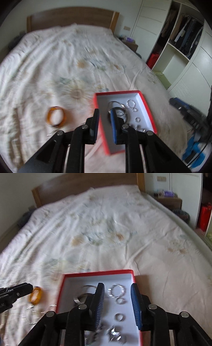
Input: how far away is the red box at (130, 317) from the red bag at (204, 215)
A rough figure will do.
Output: 1444 mm
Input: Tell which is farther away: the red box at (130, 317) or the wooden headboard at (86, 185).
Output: The wooden headboard
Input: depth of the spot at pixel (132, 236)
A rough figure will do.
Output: 440 mm
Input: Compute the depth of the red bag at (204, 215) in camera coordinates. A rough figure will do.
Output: 828 mm
